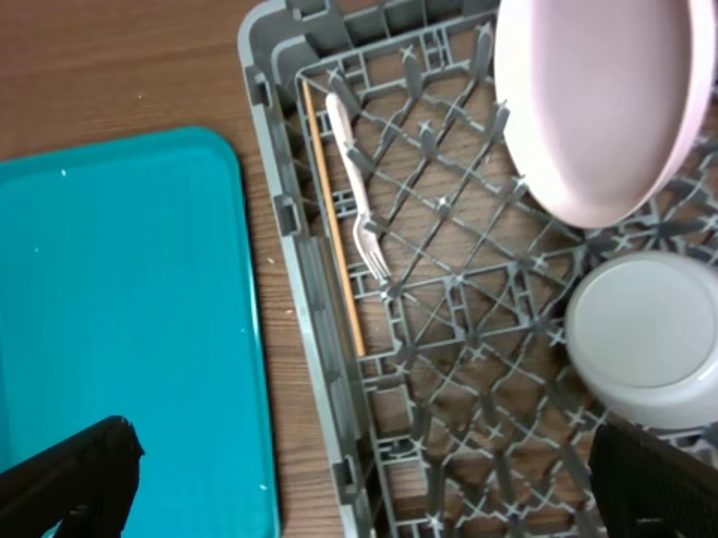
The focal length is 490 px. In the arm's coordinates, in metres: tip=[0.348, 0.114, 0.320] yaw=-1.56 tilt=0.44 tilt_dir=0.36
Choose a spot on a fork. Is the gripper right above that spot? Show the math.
Fork: pixel (365, 238)
Spot straight below the gripper: (426, 304)
Offset right in the picture ≈ -0.052 m
Offset up in the picture ≈ 0.055 m
Picture right, in the arm's axes = (cos(yaw), sin(yaw)) = (cos(-1.56), sin(-1.56)) = (0.011, -1.000)
Picture up, in the arm's axes = (-sin(yaw), cos(yaw)) = (1.000, 0.011)
Move = offset right × picture right + offset up × picture up = -0.052 × (0.011, -1.000) + 0.055 × (1.000, 0.011) = (0.054, 0.053) m
New position = tip + move = (0.348, 0.114) + (0.054, 0.053) = (0.402, 0.167) m
Distance to move = √(0.054² + 0.053²) = 0.076 m
Lined up (within 0.02 m)? 0.076 ≥ 0.02, so no
